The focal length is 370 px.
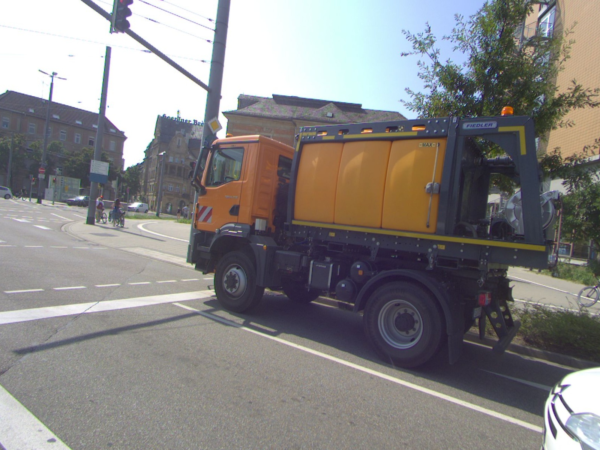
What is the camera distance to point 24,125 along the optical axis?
76462mm

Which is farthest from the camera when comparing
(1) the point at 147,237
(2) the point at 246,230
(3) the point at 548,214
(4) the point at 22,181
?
(4) the point at 22,181

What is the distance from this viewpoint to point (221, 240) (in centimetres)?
683

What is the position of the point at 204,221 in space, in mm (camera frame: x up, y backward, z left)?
(69, -7029, 1780)

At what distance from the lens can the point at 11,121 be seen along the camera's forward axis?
7494cm

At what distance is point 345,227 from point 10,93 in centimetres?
9647

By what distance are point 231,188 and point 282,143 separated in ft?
4.13

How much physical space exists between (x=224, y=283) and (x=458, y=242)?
4047mm

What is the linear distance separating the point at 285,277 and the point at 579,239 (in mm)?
22611

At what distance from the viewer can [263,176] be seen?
21.5ft

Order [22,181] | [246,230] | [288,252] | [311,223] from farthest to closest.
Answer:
[22,181], [246,230], [288,252], [311,223]

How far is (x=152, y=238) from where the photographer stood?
18245mm

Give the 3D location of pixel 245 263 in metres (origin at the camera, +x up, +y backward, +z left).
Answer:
(-0.64, -6.34, 0.93)

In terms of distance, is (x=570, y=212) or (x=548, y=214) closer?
(x=548, y=214)

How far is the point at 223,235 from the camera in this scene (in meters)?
6.49

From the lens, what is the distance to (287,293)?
815 centimetres

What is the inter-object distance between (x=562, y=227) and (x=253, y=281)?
14.4 feet

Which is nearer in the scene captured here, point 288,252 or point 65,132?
point 288,252

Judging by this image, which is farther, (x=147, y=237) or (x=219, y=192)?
(x=147, y=237)

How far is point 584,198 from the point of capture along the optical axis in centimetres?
2148

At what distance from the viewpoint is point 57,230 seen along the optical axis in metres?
17.9

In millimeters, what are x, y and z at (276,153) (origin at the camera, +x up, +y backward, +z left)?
(1242, -6731, 425)

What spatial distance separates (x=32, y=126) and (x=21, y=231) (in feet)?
269
